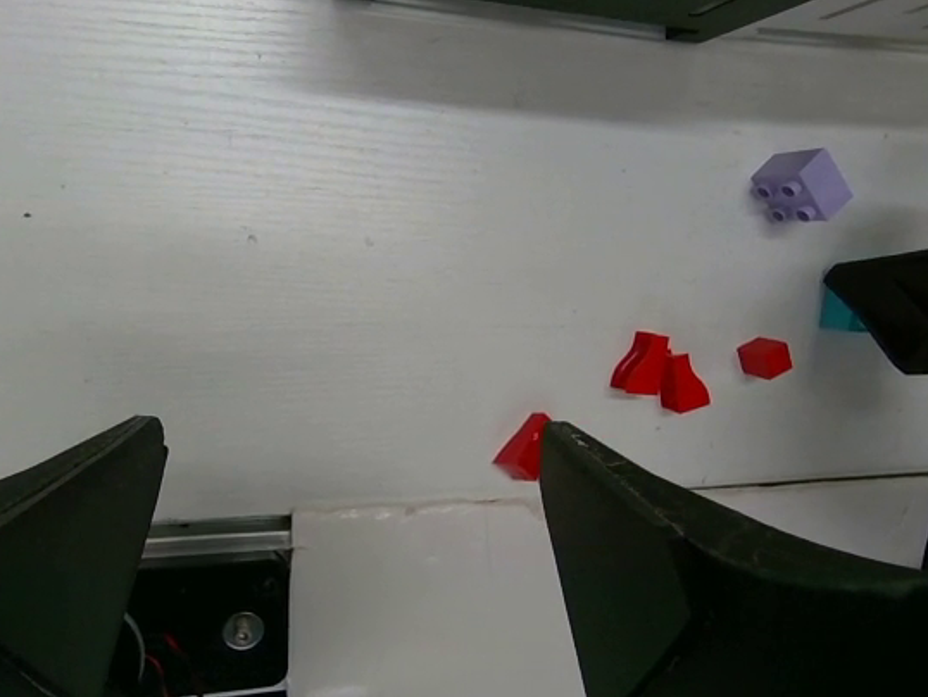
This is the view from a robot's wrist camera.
(1) Pulling the red lego at x=766, y=359 to centre it in the picture: is the trailing edge its left or right side?
Options: left | right
Solution: right
(2) From the camera's view, which way should the gripper move to get away from the red lego at x=766, y=359: right or left?
Options: right | left
Solution: left
(3) If the image is covered over from the bottom upward, is the light blue lego at x=839, y=318 hidden before the purple lego at x=801, y=187?
Options: no | yes
Solution: yes
(4) In the camera image, if the gripper moves a little to the left, is it moving away from or toward the light blue lego at x=839, y=318?
Options: toward | away from
Solution: away from
